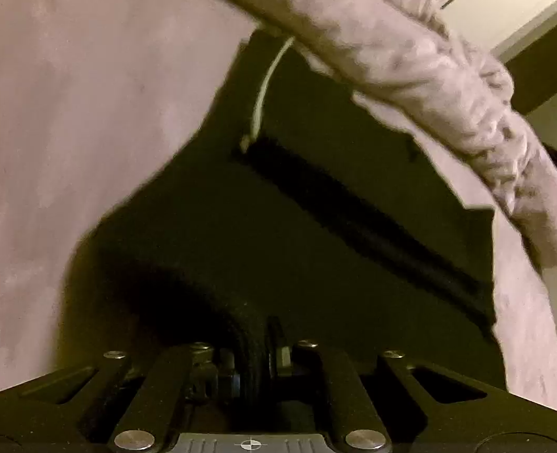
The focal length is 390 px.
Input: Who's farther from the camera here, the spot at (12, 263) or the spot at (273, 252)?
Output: The spot at (273, 252)
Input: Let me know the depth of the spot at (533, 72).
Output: 2902 millimeters
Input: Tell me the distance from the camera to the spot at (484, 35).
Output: 1891 millimeters
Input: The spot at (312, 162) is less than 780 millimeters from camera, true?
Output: Yep
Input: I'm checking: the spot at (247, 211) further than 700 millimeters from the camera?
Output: Nope
